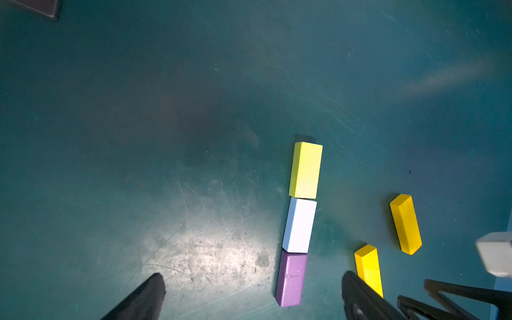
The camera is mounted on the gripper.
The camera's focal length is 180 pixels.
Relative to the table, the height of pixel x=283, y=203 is 0 cm.
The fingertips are 10 cm off the table.
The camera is 18 cm above the table.
